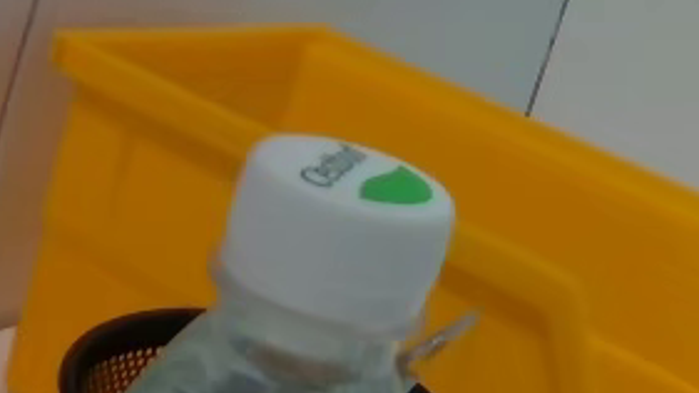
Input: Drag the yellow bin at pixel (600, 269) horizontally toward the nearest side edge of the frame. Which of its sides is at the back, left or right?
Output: left
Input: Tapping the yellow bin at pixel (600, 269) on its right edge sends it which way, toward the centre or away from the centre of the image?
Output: toward the centre
